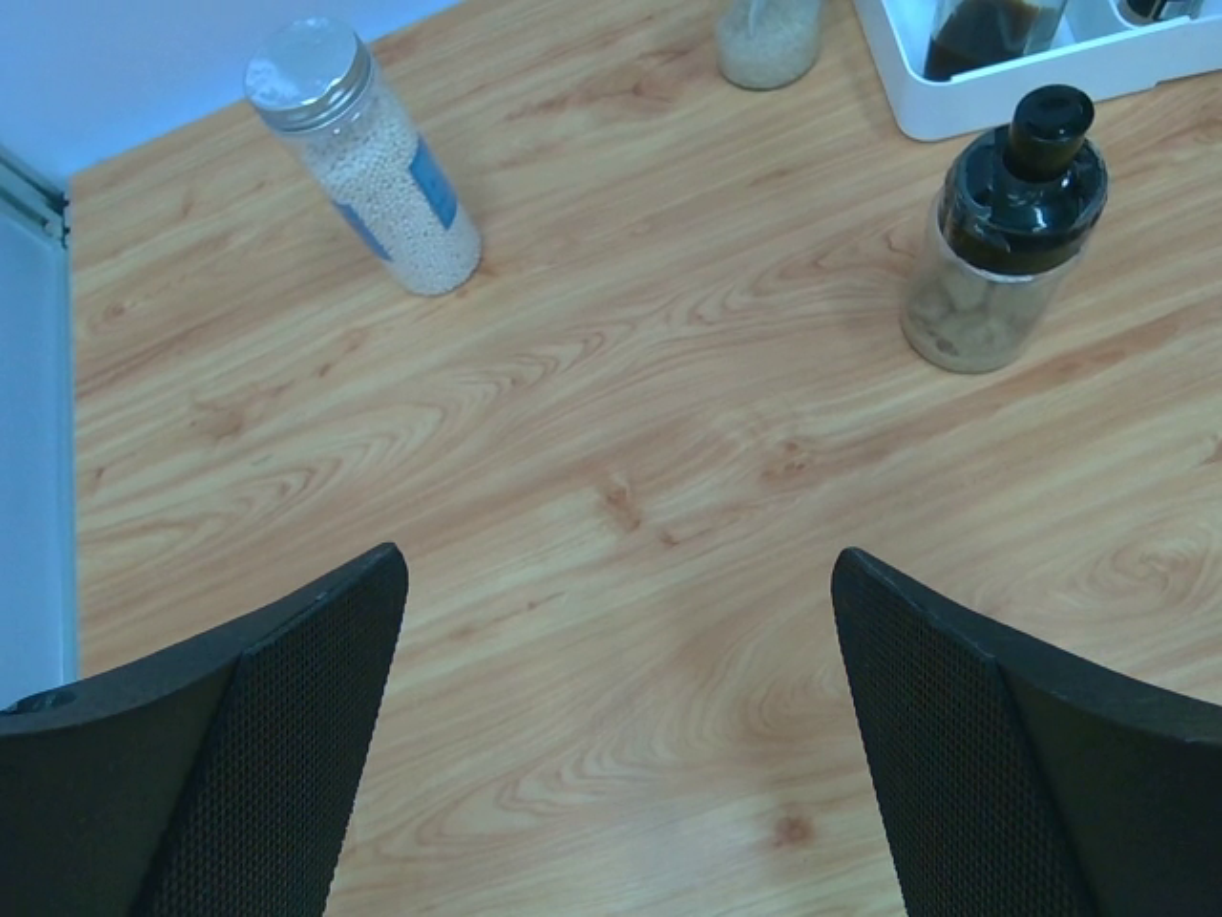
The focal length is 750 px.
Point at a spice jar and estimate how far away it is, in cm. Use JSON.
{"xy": [316, 86], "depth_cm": 32.8}
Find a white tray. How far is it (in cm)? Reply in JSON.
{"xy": [1104, 56], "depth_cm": 38.0}
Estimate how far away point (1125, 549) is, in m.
0.329
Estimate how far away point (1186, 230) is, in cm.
37.5
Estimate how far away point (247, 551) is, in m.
0.423
